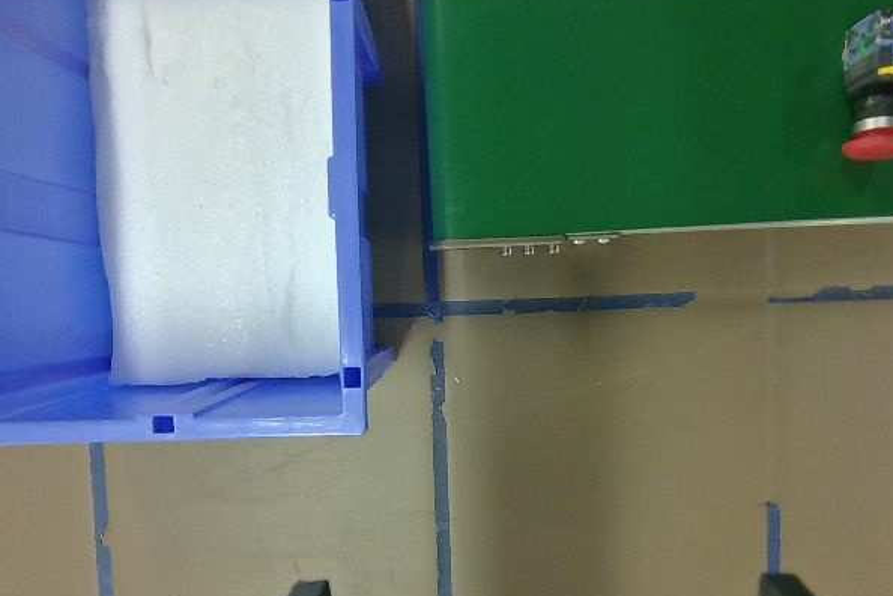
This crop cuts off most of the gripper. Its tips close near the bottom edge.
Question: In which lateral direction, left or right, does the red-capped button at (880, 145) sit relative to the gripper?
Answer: Right

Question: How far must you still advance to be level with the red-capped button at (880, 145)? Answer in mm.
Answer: About 255mm

